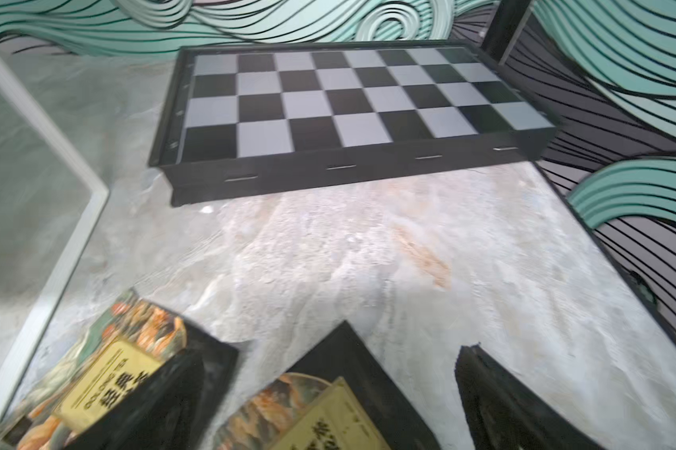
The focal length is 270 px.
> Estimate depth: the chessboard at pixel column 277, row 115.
0.224 m.
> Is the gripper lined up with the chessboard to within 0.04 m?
No.
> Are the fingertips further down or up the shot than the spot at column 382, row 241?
Down.
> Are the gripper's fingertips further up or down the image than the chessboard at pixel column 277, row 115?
Down.
